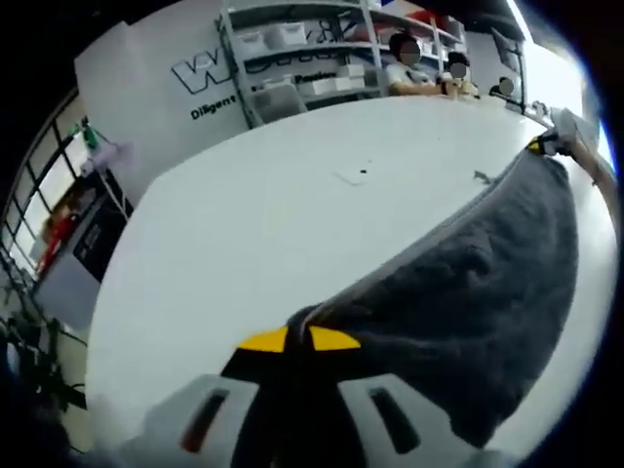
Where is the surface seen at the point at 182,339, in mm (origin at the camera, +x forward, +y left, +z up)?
(146, 115, -97)

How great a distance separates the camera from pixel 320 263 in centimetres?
17.9

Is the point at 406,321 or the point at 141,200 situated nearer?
the point at 406,321

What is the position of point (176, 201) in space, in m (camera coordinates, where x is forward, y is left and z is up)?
(0.370, 0.277, 0.070)

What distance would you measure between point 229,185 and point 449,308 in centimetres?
36.1

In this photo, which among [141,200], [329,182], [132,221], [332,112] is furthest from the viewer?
[332,112]

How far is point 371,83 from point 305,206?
7.943ft

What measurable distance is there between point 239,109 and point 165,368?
7.743 ft

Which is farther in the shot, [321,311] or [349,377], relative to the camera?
[321,311]

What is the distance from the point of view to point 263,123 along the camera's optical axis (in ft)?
4.32

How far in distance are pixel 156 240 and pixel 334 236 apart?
0.965ft

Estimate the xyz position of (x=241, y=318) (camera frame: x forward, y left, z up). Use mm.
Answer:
(155, 55, -70)

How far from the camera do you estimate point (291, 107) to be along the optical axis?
1083 millimetres

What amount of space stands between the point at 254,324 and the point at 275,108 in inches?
52.33

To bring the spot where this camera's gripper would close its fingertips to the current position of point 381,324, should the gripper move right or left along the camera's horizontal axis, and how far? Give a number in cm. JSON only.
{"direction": "right", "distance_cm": 4.8}

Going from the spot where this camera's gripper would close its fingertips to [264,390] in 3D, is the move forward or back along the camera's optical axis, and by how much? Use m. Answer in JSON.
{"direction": "back", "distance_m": 0.065}

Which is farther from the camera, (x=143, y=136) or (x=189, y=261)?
(x=143, y=136)

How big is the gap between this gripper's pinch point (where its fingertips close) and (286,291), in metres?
0.04

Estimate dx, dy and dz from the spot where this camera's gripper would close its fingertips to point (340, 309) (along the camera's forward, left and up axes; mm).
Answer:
(-1, -24, 3)

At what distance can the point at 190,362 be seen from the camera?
0.13 meters

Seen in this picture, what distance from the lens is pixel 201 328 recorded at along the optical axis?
15.3cm

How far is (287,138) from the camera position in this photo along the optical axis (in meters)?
0.47

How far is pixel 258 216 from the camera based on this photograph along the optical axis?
251 millimetres

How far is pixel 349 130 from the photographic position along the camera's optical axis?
1.419 ft

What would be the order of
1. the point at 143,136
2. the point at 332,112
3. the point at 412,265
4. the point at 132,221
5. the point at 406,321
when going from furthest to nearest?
the point at 143,136 → the point at 332,112 → the point at 132,221 → the point at 412,265 → the point at 406,321

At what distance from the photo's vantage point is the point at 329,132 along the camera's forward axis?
44.4cm

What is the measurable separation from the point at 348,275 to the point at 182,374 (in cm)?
17.0
